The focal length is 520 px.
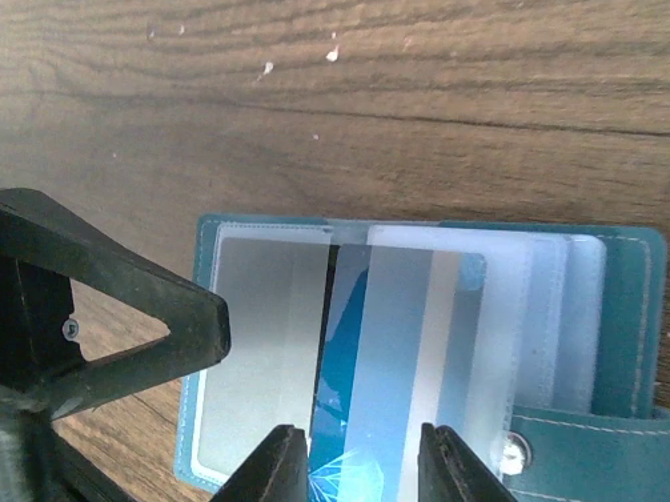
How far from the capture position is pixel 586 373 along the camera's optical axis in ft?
0.380

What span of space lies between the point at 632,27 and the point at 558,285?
0.071 metres

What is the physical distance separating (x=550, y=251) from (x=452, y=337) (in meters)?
0.033

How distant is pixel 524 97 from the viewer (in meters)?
0.147

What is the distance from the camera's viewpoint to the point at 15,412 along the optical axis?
0.227 ft

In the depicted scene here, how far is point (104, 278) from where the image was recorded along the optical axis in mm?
128

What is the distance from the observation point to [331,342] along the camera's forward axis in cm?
16.3

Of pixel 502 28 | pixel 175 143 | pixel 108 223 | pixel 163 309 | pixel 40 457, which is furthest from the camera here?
pixel 108 223

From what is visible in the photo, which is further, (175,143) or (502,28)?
(175,143)

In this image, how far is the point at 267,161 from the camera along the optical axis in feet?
0.680

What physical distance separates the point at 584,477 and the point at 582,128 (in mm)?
87

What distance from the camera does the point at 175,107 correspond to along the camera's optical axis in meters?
0.249

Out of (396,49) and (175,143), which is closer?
(396,49)

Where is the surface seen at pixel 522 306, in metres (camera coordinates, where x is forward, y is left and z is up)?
(0.123, -0.045, -0.014)

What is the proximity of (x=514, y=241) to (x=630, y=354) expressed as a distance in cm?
3.7

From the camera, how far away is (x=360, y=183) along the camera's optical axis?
0.179 m

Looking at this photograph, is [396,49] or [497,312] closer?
[497,312]

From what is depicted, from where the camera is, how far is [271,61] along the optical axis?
0.213 metres

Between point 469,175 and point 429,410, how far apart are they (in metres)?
0.069

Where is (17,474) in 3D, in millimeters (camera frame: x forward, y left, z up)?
(68, 42, -30)

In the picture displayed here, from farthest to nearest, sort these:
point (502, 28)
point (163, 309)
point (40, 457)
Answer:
point (502, 28) > point (163, 309) > point (40, 457)

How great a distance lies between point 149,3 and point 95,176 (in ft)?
0.310

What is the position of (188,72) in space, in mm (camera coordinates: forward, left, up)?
(246, 68, 83)
